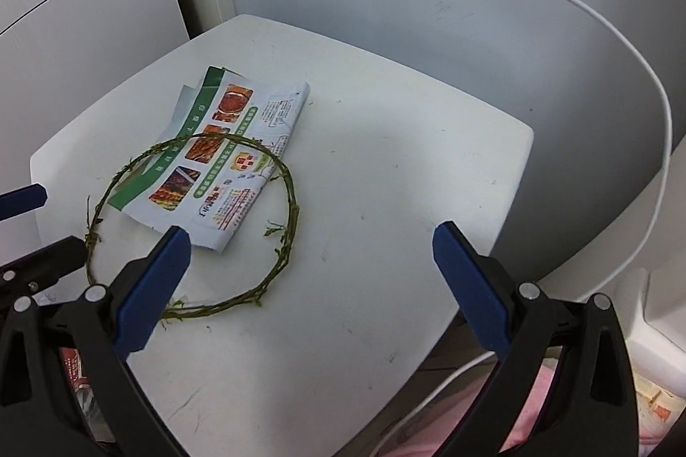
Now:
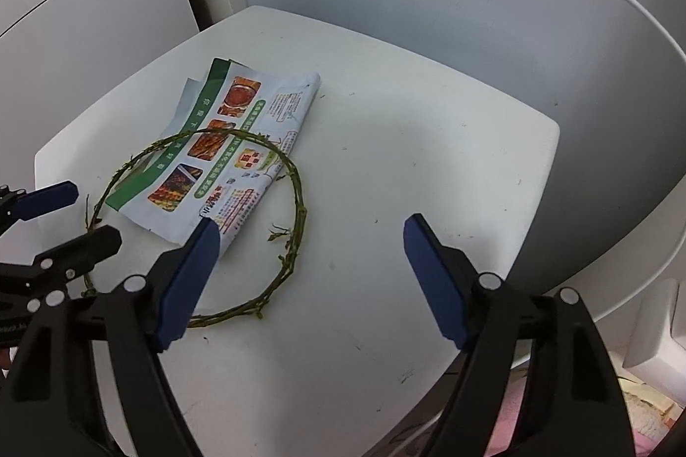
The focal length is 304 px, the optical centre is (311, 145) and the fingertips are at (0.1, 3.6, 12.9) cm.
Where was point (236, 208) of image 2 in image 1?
[234, 206]
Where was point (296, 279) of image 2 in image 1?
[291, 270]
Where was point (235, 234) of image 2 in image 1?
[234, 230]
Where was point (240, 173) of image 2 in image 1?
[236, 174]
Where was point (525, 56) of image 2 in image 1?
[502, 66]
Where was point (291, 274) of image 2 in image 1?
[287, 266]
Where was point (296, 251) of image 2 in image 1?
[290, 244]
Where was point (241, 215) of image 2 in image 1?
[239, 213]
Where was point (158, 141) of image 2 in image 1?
[156, 144]
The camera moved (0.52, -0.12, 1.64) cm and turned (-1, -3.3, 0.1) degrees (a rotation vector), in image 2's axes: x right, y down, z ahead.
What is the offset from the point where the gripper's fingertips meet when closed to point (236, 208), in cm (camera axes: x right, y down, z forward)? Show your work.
Same point in image 1: (234, 206)
Lens distortion: small
Corrected for the turn = (234, 206) rotated by (1, 3.3, -0.1) degrees = (253, 200)
Parallax in x = 253 - 236 = 17 px
Pixels from centre = 253 - 311 = -58 px
Depth = (focal length * move right - pixels from centre * move ahead) / parallax = (304 * 0.52 - (-58) * 1.64) / 17 = (158.08 - (-95.12)) / 17 = 253.2 / 17 = 14.9 cm
Right of the camera ≈ -3.8 cm
Down from the camera ≈ 3.2 cm
Offset = (right, down, depth) - fingertips = (-3.8, 3.2, 14.9) - (0.1, 3.6, 12.9) = (-3.9, -0.4, 2.0) cm
Between the fingers? no
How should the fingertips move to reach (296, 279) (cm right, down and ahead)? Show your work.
Same point in image 1: (291, 270)
Lens distortion: too large to triangulate
Depth ≈ 13.4 cm
Right of the camera ≈ -0.7 cm
Down from the camera ≈ 6.3 cm
Offset = (right, down, depth) - fingertips = (-0.7, 6.3, 13.4) - (0.1, 3.6, 12.9) = (-0.8, 2.7, 0.5) cm
Between the fingers? no
